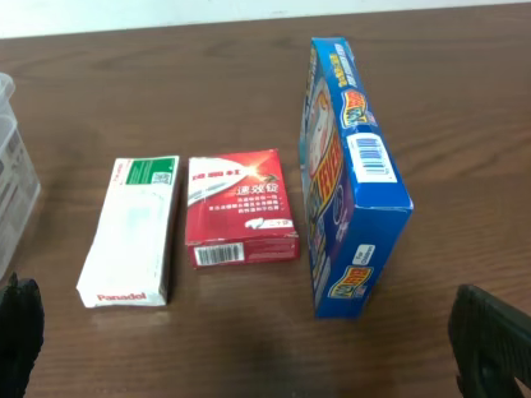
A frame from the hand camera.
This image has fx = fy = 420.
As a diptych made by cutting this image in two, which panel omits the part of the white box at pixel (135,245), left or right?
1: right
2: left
1
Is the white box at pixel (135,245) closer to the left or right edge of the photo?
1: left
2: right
1
